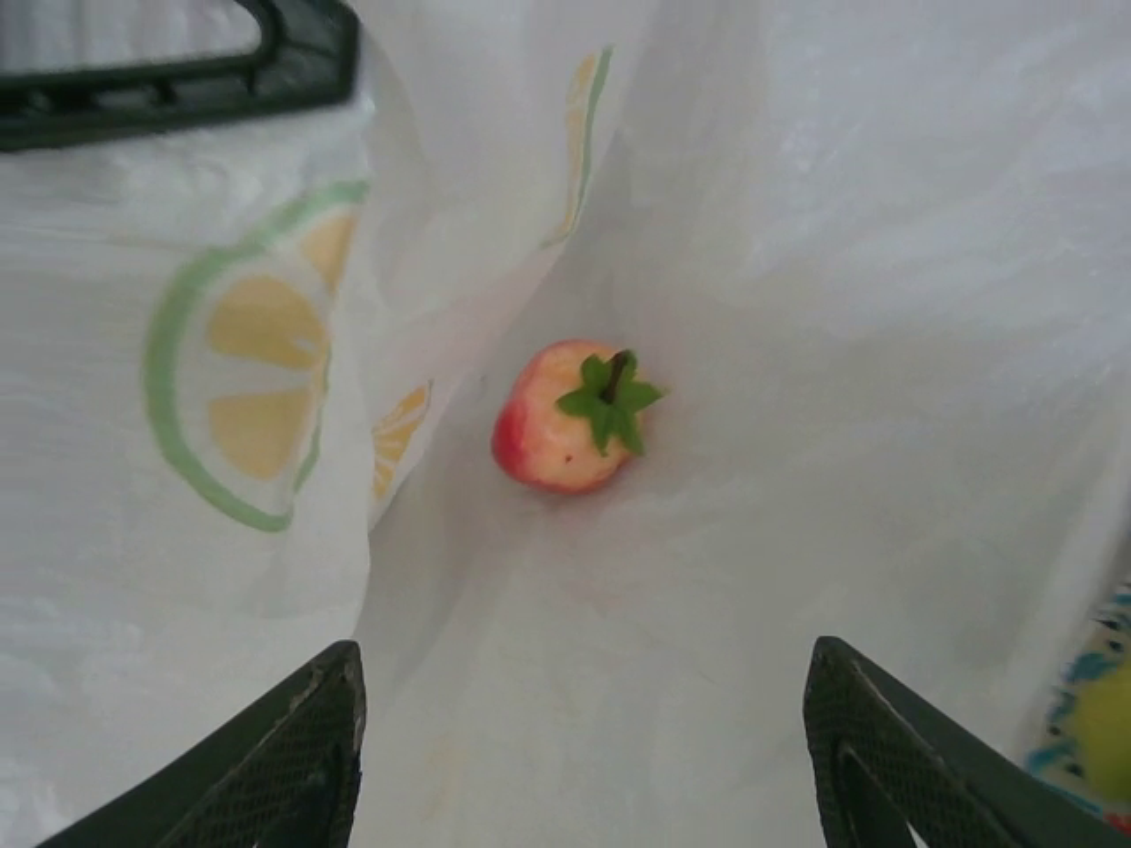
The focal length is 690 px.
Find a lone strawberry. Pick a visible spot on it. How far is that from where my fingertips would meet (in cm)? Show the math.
Where the fingertips would meet: at (586, 677), depth ≈ 9.5 cm
Lone strawberry: at (569, 421), depth ≈ 26.2 cm
Forward = object depth − fingertip depth = 26.2 − 9.5 = 16.7 cm
Right of the fingertips ≈ -0.3 cm
Down from the fingertips ≈ -3.6 cm
Distance = √(forward² + right² + down²) = √(16.7² + (-0.3)² + (-3.6)²) = 17.1 cm
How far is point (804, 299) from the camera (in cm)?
27.8
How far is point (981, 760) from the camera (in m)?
0.061
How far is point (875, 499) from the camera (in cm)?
22.9
